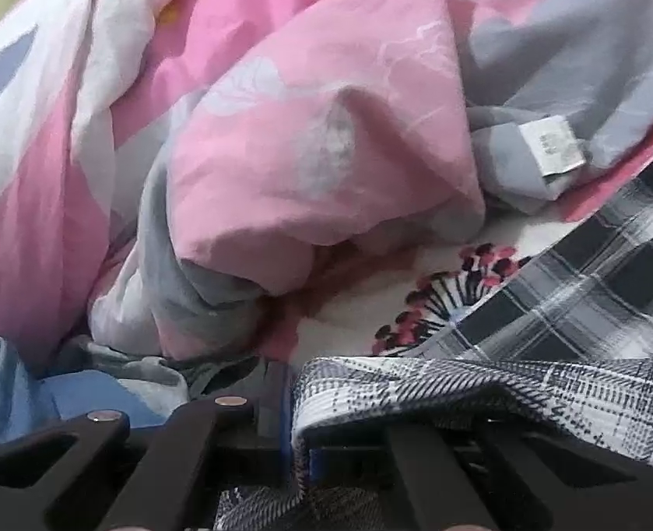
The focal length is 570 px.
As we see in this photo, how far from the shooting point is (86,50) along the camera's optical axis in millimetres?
414

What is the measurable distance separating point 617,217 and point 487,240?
79 millimetres

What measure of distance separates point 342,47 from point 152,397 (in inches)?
9.66

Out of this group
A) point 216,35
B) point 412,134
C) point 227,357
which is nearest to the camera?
point 412,134

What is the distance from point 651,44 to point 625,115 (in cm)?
6.1

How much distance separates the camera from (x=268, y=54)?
12.19 inches

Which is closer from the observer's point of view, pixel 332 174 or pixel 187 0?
pixel 332 174

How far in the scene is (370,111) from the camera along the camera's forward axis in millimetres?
277

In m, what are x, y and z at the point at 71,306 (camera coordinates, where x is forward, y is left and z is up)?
(0.436, 0.203, -0.034)

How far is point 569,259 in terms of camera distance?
0.271 m

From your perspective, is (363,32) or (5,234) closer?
(363,32)

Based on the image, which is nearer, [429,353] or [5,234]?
[429,353]

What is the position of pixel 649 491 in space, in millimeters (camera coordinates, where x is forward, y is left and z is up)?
(64, -42, -30)

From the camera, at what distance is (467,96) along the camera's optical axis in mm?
320

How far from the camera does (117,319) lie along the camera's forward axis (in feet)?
1.334

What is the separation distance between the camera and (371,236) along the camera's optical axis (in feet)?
1.151

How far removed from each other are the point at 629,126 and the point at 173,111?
331 millimetres

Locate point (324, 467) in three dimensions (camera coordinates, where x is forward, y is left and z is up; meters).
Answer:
(0.095, 0.000, -0.034)

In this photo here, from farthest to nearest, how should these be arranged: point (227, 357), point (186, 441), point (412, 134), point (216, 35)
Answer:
point (216, 35), point (227, 357), point (412, 134), point (186, 441)

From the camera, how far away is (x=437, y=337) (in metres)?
0.288

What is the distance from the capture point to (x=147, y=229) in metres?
0.339

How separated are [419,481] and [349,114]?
22.9cm

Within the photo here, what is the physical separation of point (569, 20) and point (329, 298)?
233mm
